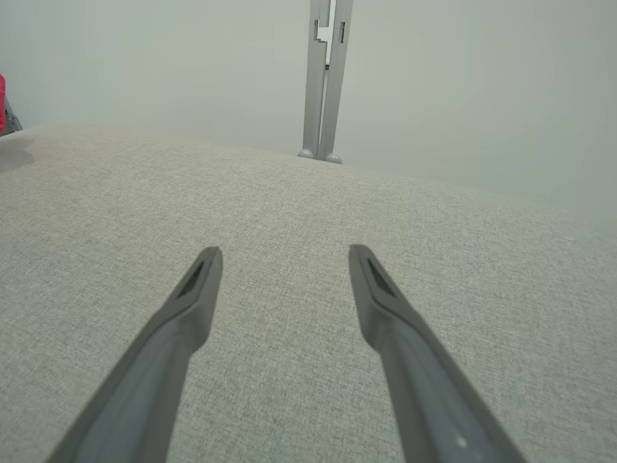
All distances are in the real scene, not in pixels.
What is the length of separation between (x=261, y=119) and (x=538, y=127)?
0.55 metres

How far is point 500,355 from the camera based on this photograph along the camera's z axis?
20.4 centimetres

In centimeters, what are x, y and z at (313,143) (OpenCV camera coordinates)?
(1.1, -20.4, 74.3)

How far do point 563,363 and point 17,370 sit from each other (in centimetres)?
33.2

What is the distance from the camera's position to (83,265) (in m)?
0.23

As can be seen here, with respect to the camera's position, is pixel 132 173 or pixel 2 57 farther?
pixel 2 57

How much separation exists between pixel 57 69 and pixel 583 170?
1.26 metres

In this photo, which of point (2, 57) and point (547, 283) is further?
point (2, 57)

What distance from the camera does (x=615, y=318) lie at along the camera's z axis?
0.784ft

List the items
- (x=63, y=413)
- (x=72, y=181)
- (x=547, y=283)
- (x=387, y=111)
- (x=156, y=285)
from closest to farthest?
(x=63, y=413) < (x=156, y=285) < (x=547, y=283) < (x=72, y=181) < (x=387, y=111)

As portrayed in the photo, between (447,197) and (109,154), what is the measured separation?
0.42 meters

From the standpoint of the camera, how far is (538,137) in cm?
62.7

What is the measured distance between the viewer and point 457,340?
0.21m

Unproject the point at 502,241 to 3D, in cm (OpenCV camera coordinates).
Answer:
(17.3, 0.9, 30.0)

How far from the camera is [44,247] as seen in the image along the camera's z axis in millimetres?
240

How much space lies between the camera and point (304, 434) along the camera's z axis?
160 mm

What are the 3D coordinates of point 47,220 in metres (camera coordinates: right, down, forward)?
(-0.244, -0.010, 0.267)

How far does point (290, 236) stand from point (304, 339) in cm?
9.9

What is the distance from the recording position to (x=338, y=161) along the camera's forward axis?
29.35 inches

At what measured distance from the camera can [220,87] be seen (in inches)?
27.99

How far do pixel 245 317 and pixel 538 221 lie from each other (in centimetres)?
31.0

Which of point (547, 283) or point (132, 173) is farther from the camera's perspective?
point (132, 173)

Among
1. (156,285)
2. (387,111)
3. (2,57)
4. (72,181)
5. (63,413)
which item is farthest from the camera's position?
(2,57)
